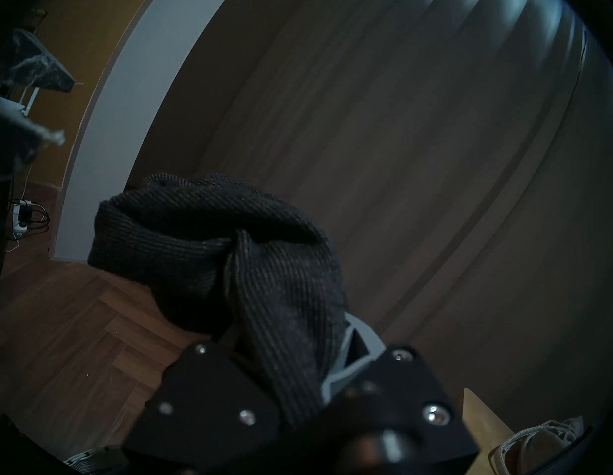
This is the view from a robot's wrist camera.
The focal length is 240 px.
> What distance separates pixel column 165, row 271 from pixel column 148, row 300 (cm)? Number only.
118.7
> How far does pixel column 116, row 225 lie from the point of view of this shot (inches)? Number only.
2.8
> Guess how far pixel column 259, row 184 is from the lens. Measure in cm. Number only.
141.1
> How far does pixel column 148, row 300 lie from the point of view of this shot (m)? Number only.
1.010
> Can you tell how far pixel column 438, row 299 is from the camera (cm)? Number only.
78.6
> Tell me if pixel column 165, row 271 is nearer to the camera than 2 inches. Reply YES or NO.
NO
